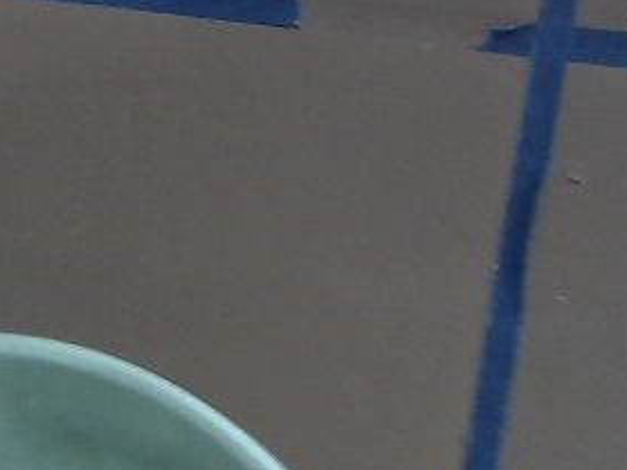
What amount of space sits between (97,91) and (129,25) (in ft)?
0.070

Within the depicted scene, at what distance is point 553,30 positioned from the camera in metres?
0.289

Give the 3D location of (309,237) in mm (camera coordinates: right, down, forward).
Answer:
(-1, 1, 298)

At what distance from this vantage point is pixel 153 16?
1.006ft

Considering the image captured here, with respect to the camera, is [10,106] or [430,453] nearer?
[430,453]

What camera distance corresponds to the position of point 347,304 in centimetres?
29.6

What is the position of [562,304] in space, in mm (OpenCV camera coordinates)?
(69, 19, 287)

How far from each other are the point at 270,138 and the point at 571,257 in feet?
0.300

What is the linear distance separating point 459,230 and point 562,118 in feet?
0.139

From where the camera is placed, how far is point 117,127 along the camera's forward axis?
0.308m

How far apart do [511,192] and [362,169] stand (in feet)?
0.138

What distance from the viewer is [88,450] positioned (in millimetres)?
202

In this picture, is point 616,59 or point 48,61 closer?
point 616,59

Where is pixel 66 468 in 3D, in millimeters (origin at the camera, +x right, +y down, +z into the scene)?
(-48, 45, 202)

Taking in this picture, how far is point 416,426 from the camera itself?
29.3 cm

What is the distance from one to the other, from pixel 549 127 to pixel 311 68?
6.9 centimetres

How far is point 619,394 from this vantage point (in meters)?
0.284

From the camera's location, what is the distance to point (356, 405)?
0.295m

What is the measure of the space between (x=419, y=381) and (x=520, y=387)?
1.10 inches

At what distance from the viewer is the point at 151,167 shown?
1.003ft
